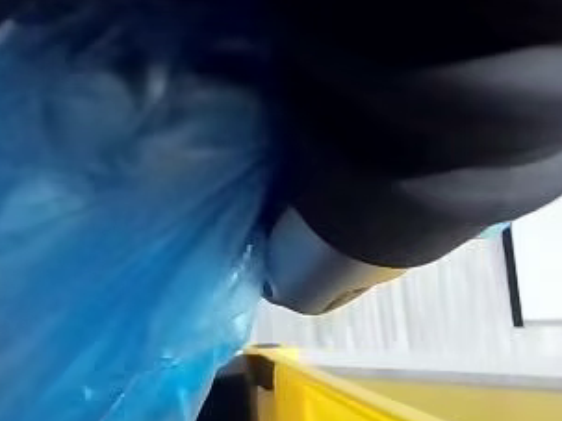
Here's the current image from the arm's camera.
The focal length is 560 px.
**Question:** Estimate the real-world distance between the spot at (501, 173) and the spot at (553, 381).
**Answer:** 33.7 cm

**Question:** Tell me the distance from the camera to the spot at (334, 303).
**Answer:** 11.1 cm

**Question:** How far back from the lens is the spot at (238, 95)?
**Answer:** 9.3 cm

**Question:** What's the depth to the spot at (286, 295)?
**Answer:** 10.6 cm

**Question:** Depth reading at the spot at (201, 10)?
**Answer:** 8.8 cm

